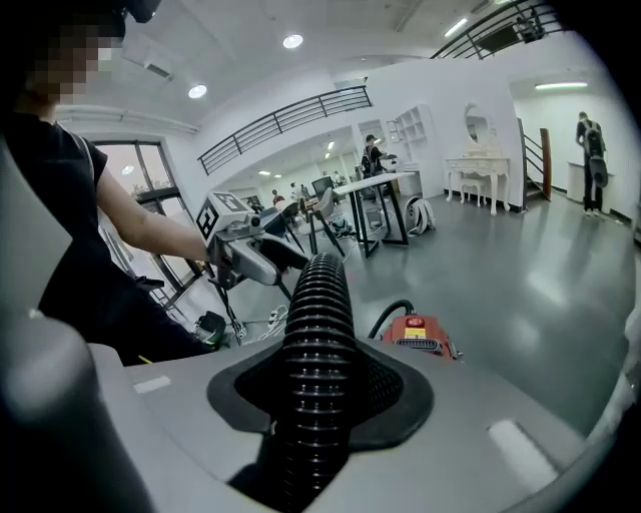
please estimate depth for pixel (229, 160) Approx. 403.5 centimetres.
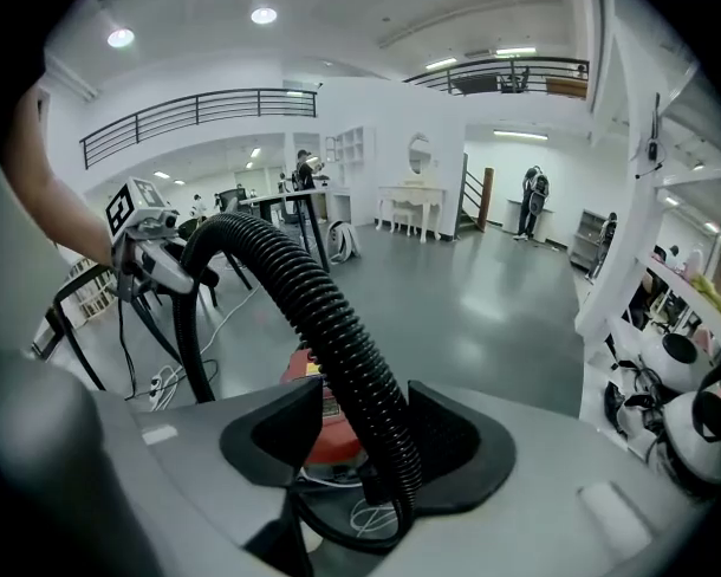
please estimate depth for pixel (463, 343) Approx. 92.0 centimetres.
